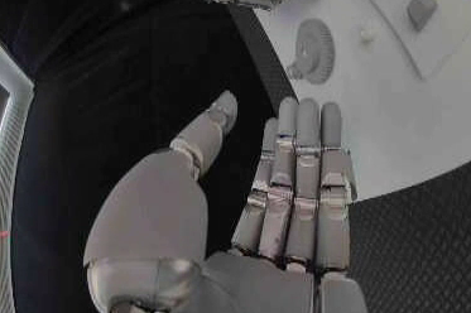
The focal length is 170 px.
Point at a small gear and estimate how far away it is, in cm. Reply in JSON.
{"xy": [315, 51], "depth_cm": 14.9}
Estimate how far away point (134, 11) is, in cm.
87.8
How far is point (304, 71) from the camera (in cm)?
17.3
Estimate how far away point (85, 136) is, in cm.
68.9
